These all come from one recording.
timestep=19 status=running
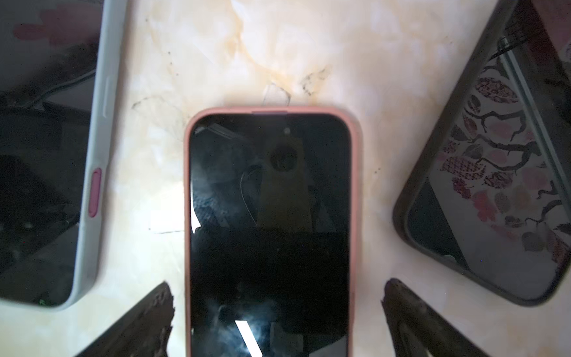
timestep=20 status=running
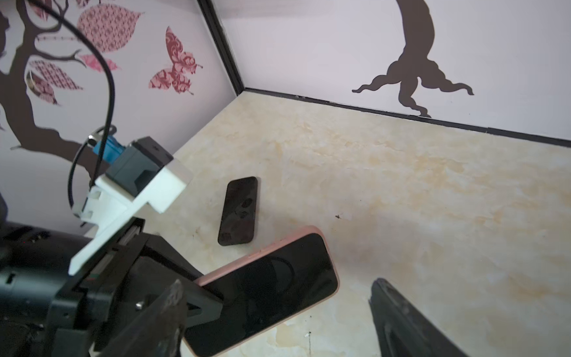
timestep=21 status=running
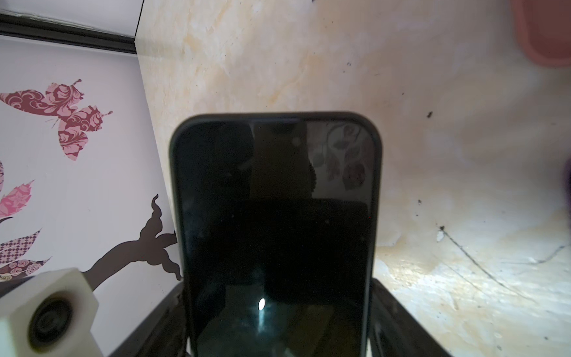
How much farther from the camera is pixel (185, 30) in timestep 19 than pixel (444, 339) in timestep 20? 3 cm
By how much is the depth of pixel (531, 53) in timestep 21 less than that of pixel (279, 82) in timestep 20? 64 cm
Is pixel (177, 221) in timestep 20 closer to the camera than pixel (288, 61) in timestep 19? no
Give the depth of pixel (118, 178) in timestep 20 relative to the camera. approximately 14 cm
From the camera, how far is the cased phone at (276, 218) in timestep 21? approximately 8 cm
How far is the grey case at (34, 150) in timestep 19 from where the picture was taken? approximately 9 cm
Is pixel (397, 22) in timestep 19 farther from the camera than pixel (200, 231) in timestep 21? yes
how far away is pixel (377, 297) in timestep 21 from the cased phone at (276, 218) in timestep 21 approximately 5 cm
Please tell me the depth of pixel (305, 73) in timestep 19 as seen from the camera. approximately 10 cm
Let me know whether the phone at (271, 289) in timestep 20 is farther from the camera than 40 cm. no
